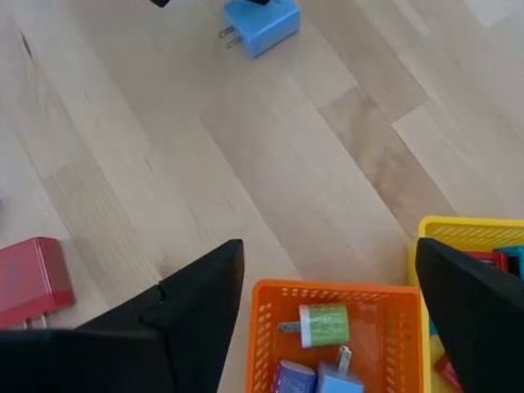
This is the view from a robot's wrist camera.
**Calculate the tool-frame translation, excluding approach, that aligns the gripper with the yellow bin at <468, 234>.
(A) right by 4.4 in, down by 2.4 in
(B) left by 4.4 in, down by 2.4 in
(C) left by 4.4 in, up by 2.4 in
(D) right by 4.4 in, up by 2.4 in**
A

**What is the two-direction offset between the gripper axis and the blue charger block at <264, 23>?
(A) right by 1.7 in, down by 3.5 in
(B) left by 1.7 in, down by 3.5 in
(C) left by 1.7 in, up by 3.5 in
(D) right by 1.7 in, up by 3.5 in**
C

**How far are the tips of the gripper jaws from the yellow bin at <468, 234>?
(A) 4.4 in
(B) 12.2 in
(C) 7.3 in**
C

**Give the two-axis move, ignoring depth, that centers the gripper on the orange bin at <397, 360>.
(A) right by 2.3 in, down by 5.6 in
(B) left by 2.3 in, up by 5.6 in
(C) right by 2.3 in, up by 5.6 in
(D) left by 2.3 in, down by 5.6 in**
A

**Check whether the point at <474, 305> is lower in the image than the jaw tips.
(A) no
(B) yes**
B

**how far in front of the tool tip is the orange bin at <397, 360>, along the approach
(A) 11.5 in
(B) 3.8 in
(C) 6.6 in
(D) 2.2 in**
B

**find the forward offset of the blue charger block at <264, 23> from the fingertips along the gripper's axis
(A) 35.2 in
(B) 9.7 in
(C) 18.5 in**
B

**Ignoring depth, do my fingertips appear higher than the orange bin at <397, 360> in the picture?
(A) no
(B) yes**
B

